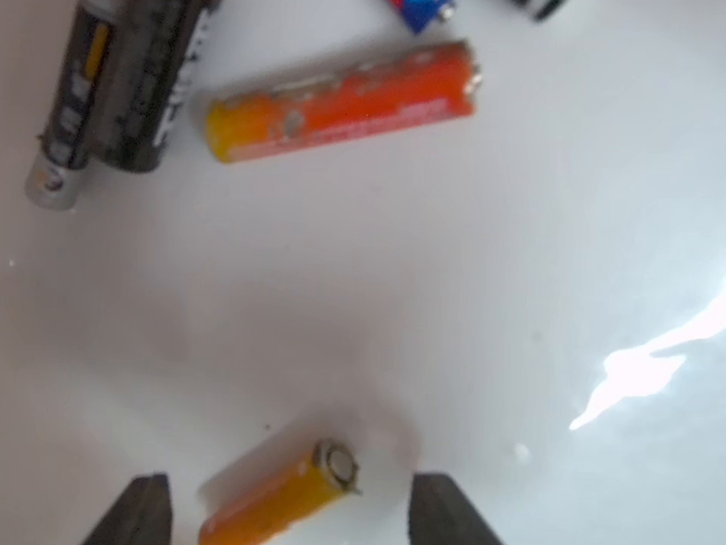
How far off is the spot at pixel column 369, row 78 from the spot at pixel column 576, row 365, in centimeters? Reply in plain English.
The spot at pixel column 576, row 365 and the spot at pixel column 369, row 78 are 5.6 centimeters apart.

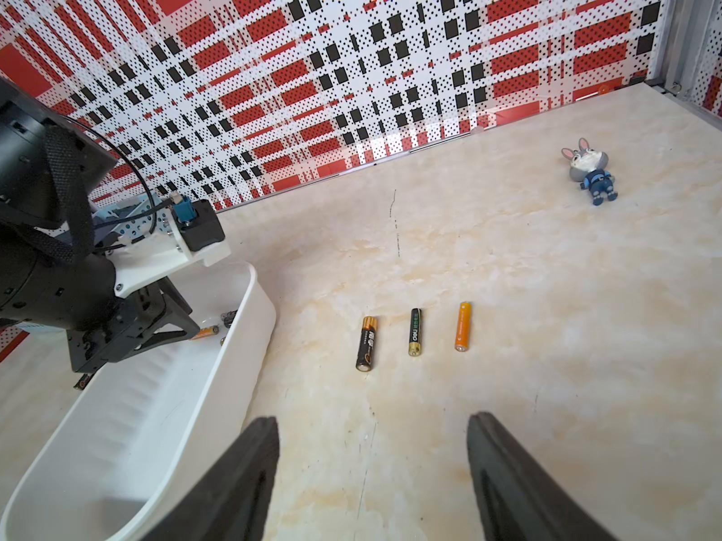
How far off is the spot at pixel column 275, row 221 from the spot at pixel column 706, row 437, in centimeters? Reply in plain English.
The spot at pixel column 706, row 437 and the spot at pixel column 275, row 221 are 54.3 centimeters apart.

